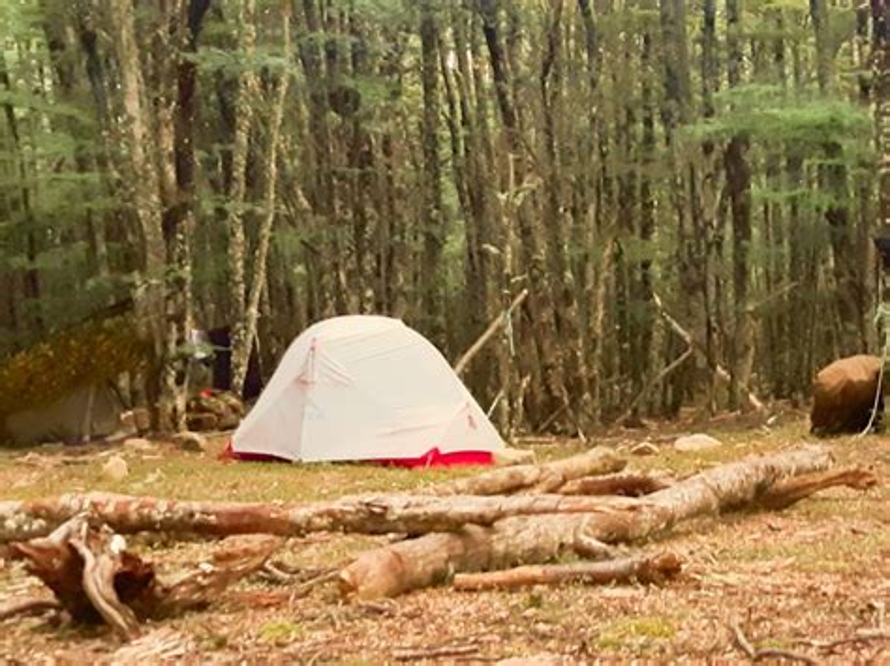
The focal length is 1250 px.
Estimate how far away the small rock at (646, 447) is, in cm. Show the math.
Endpoints: (630, 449), (659, 449)
Real size ≈ 33.9 cm
Size in the image = 659 - 630 = 29 px
Depth = focal length × real size / size in the image = 1250 × 33.9 / 29 = 1461.2 cm
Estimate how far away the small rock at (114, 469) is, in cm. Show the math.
Endpoints: (101, 468), (128, 468)
Real size ≈ 29.5 cm
Size in the image = 128 - 101 = 27 px
Depth = focal length × real size / size in the image = 1250 × 29.5 / 27 = 1365.7 cm
